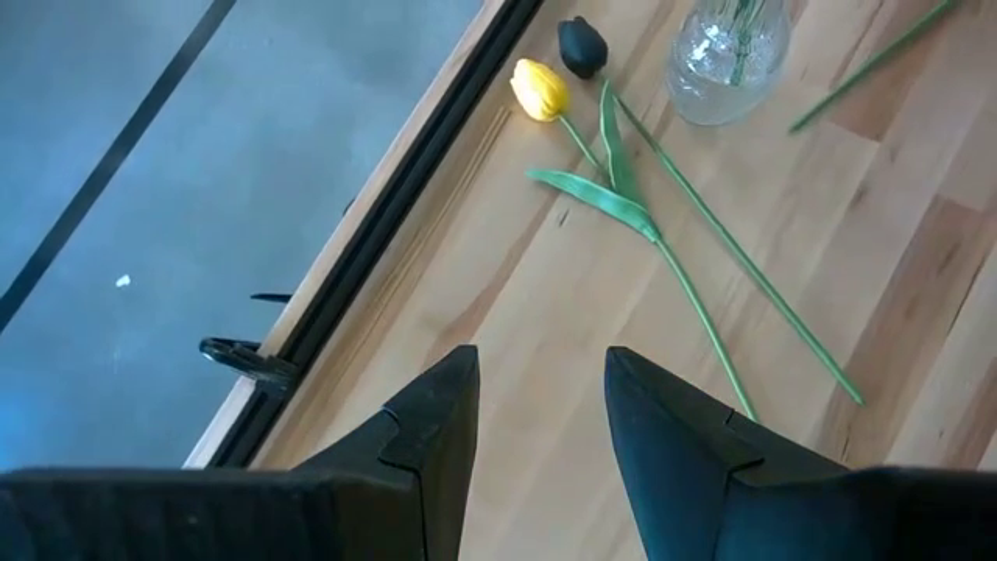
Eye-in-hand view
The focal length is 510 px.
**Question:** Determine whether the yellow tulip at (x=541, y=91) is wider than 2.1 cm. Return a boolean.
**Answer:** True

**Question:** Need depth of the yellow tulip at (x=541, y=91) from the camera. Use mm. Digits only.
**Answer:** 367

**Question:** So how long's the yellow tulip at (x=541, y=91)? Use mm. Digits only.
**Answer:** 50

